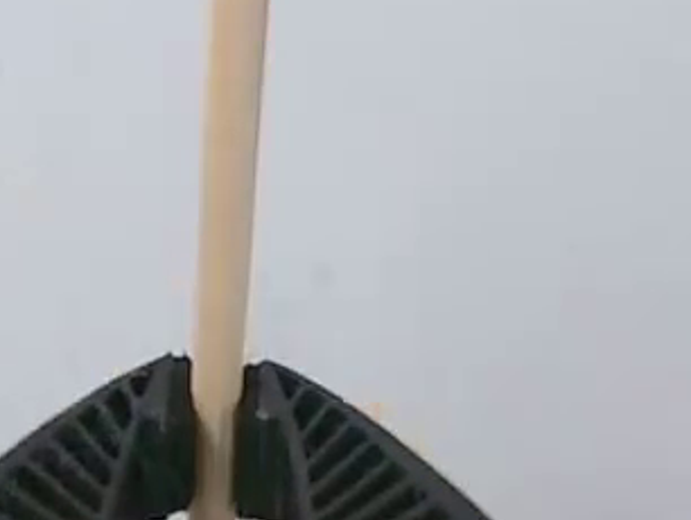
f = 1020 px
The depth of the spot at (642, 410) is 44.1 centimeters.
The depth of the spot at (683, 322) is 42.6 centimeters.
The depth of the spot at (283, 353) is 44.4 centimeters.
